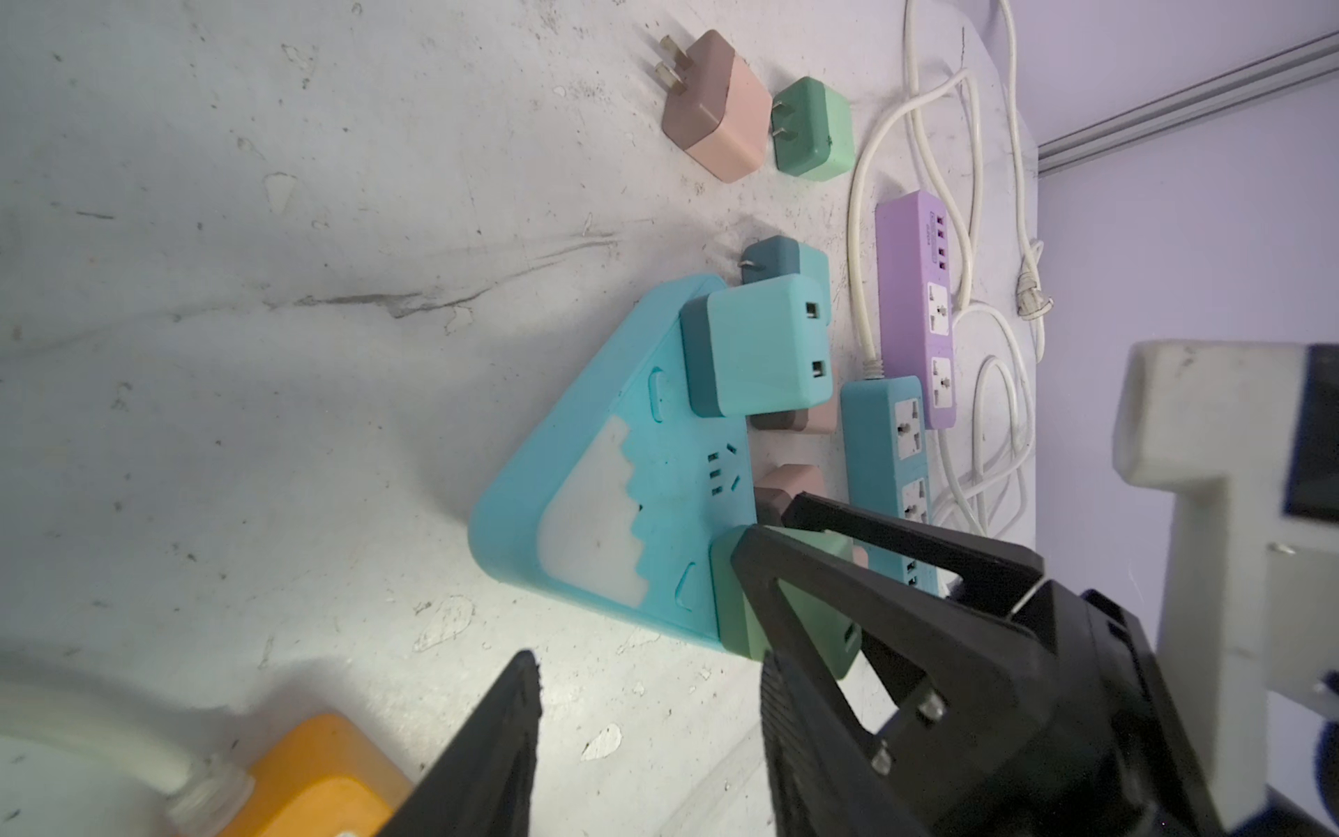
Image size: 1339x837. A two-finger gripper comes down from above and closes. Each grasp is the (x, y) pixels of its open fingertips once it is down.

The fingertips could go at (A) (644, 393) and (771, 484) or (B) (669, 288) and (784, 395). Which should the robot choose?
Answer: B

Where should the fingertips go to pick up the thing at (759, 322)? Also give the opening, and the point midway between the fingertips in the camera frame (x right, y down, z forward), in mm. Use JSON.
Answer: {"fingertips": [[687, 266], [778, 414]], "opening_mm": 70, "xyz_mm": [28, -22, 173]}

